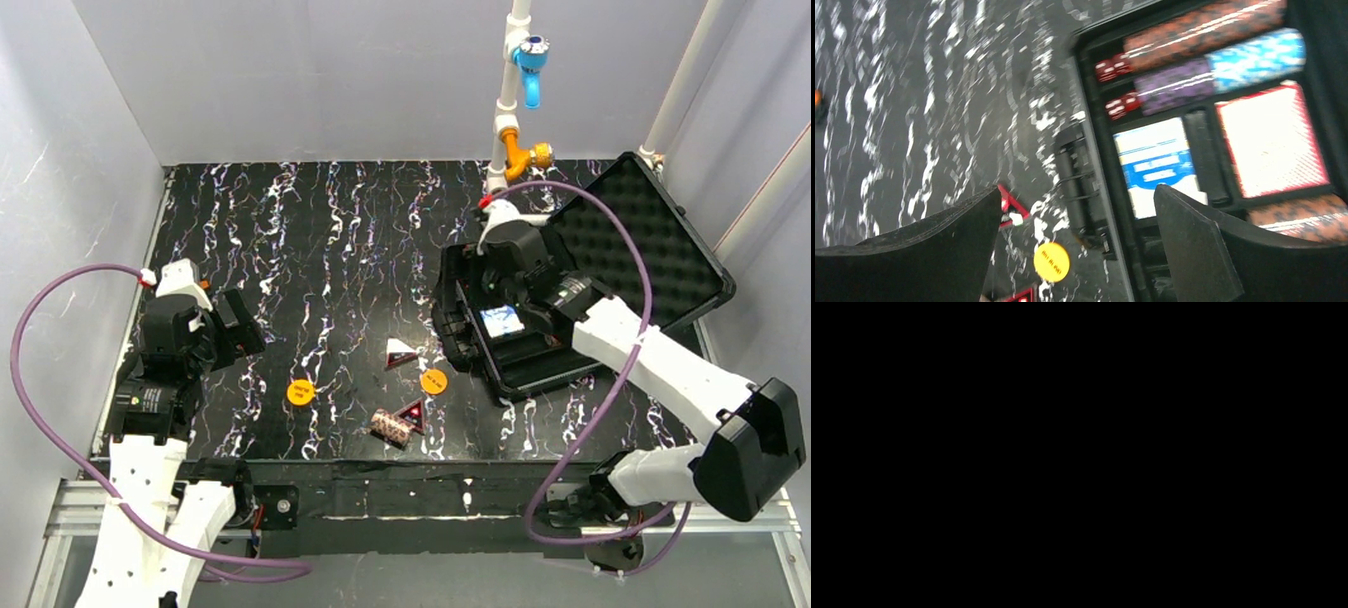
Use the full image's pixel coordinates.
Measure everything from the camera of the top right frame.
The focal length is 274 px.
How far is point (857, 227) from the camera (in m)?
0.45
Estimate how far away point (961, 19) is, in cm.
38.5
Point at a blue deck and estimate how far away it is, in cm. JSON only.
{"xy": [1157, 165], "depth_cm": 27.0}
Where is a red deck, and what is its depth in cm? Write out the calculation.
Pixel: (1270, 140)
Endpoints: (1256, 94), (1286, 191)
Apparent span = √((1286 − 1256)² + (191 − 94)²) = 102 px
Actual span ≈ 9.0 cm
Distance from the camera = focal length × actual span ÷ apparent span = 274 × 9.0 ÷ 102 = 24.2 cm
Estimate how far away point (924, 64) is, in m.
0.41
